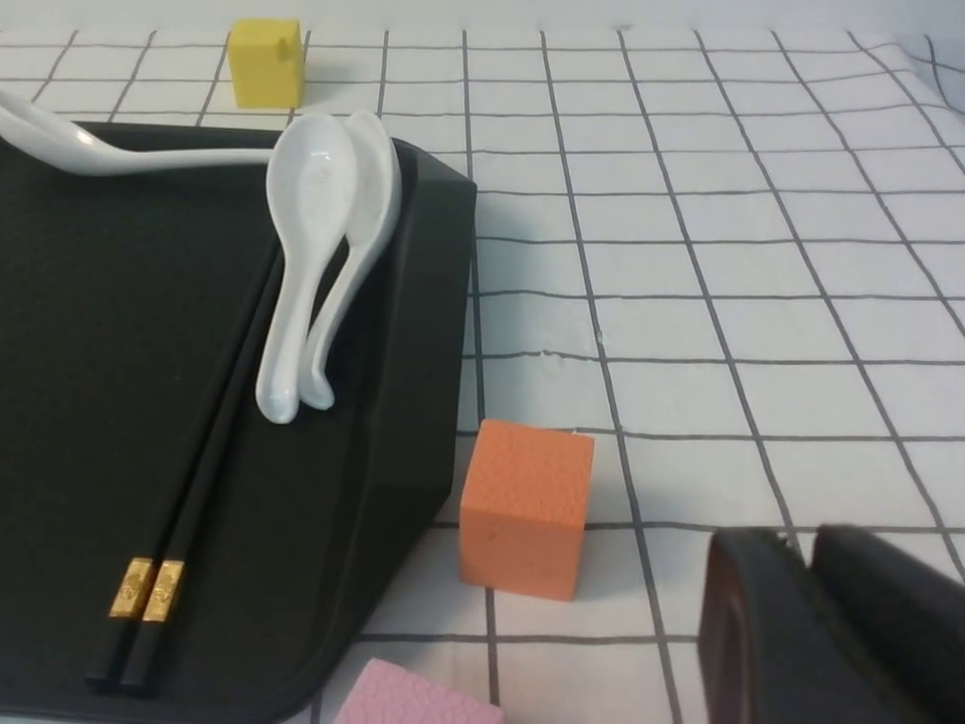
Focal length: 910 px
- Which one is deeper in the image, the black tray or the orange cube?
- The black tray is the farther one.
